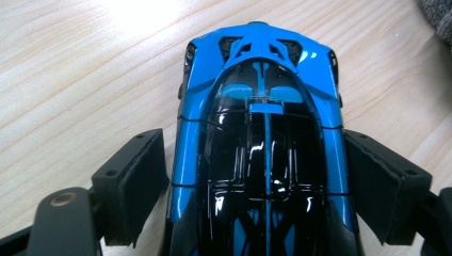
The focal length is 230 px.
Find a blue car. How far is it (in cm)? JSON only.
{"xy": [259, 198], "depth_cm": 6.8}
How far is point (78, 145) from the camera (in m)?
0.11
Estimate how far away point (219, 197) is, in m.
0.07
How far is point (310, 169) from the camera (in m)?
0.07
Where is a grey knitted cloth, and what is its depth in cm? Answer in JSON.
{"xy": [434, 13], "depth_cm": 14.0}
